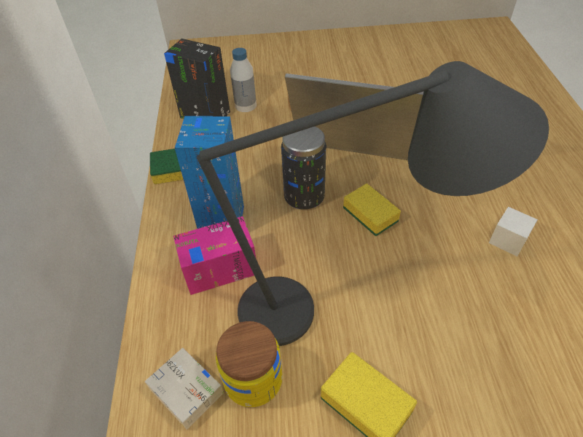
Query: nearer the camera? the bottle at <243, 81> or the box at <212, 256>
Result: the box
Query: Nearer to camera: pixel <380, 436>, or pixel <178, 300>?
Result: pixel <380, 436>
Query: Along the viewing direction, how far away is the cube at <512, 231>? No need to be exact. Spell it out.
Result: thirty-one inches
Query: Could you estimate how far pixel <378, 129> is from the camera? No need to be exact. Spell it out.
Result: thirty-five inches
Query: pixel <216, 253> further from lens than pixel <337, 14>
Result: no
